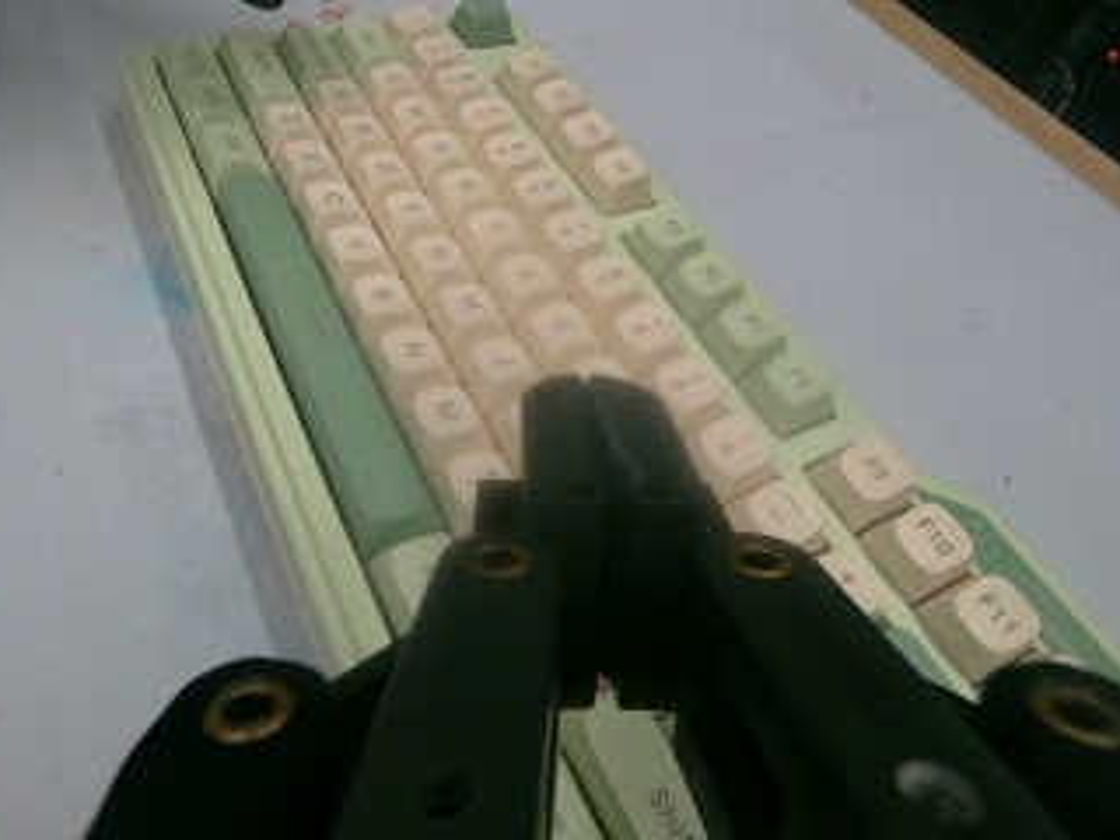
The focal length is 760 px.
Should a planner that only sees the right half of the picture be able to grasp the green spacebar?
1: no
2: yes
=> 1
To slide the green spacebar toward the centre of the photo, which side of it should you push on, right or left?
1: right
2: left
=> 2
